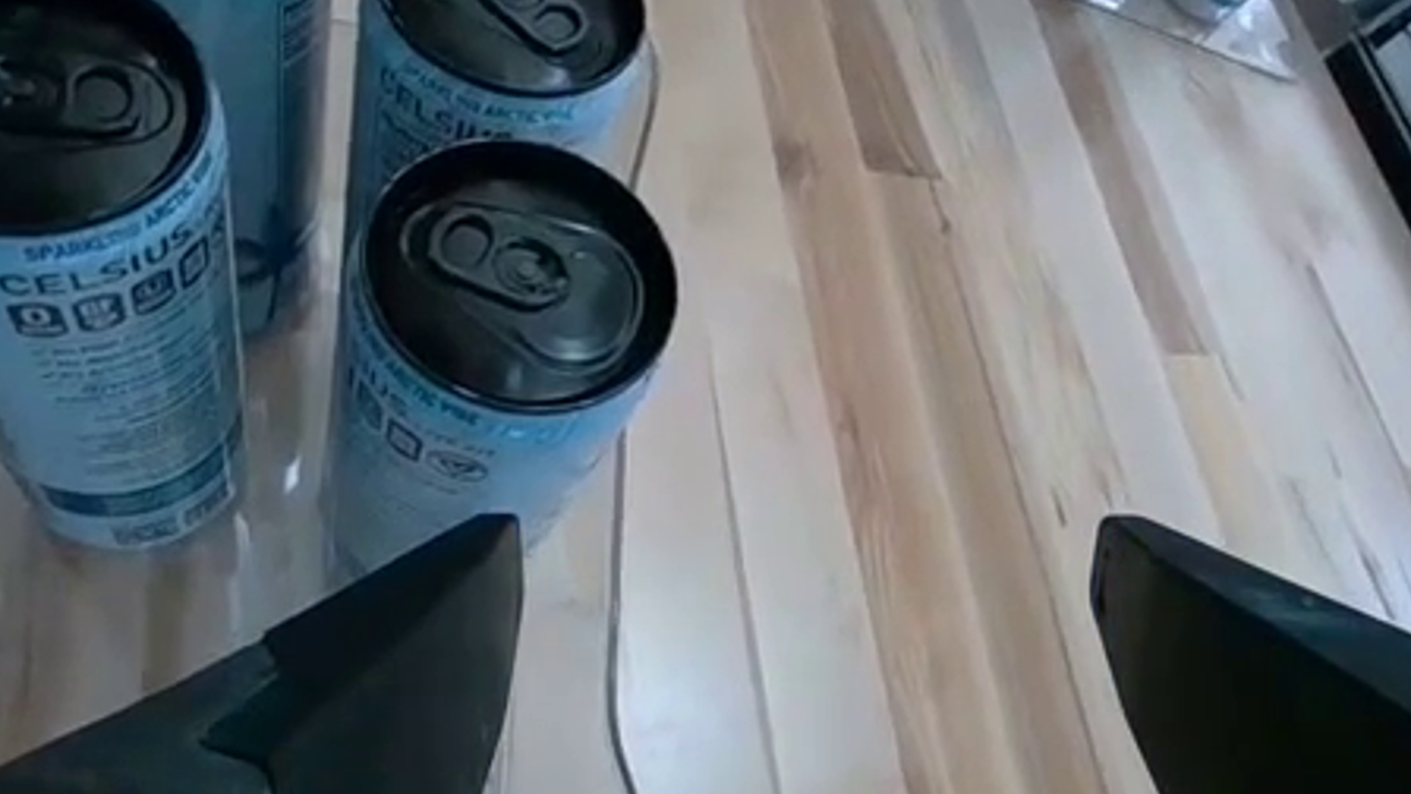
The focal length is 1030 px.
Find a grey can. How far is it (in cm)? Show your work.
Position in the image: (502, 14)
Edges: (361, 60), (644, 75)
Span in the image = √((644 - 361)² + (75 - 60)²) = 283 px
Real span ≈ 5.5 cm
Depth = focal length · real span / span in the image = 1030 · 5.5 / 283 = 20.0 cm
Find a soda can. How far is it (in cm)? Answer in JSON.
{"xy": [7, 96], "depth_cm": 15.7}
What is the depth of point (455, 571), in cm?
8.9
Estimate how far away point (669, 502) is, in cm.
34.3
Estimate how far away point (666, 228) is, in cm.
39.3
